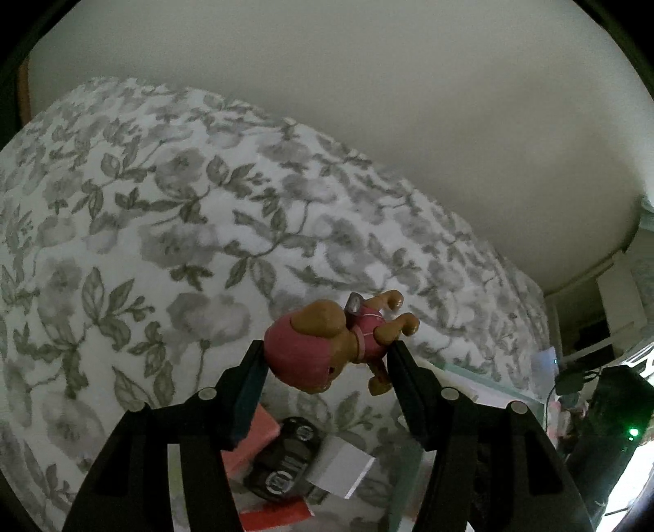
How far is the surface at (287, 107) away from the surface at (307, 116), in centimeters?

4.0 cm

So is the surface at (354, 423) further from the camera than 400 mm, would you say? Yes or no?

No

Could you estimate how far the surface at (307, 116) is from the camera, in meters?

0.357 m

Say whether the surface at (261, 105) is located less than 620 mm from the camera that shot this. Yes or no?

Yes

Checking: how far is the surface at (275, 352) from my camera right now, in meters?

0.097 m

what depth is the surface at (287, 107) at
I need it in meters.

0.347 m

